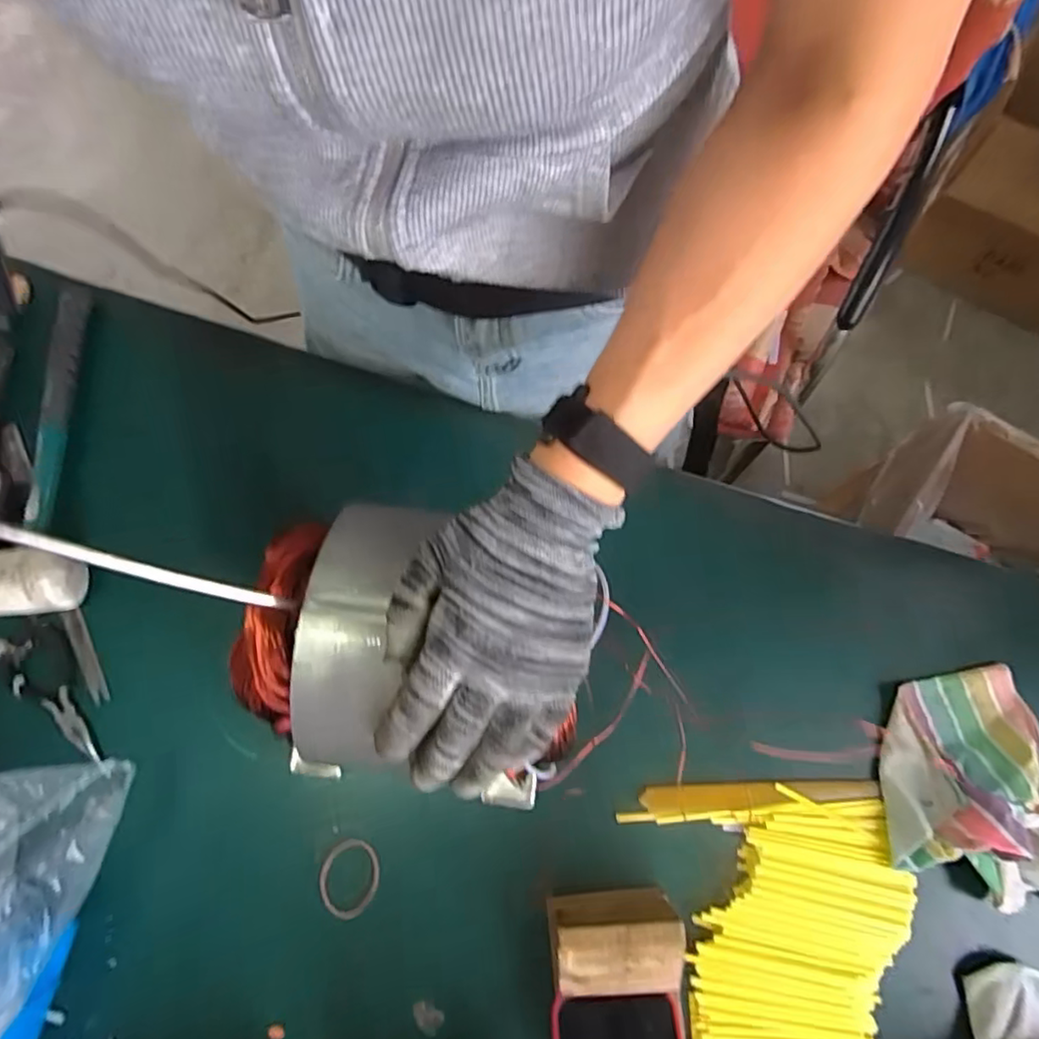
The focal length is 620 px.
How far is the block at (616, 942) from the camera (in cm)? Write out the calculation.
Endpoints: (549, 940), (686, 940)
Actual span ≈ 8.9 cm
Span in the image = 686 − 549 = 137 px
Distance = focal length × actual span ÷ span in the image = 620 × 8.9 ÷ 137 = 40.3 cm
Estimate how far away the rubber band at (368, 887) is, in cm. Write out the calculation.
Endpoints: (348, 838), (347, 921)
Actual span ≈ 6.1 cm
Span in the image = √((348 − 347)² + (921 − 838)²) = 83 px
Distance = focal length × actual span ÷ span in the image = 620 × 6.1 ÷ 83 = 45.6 cm
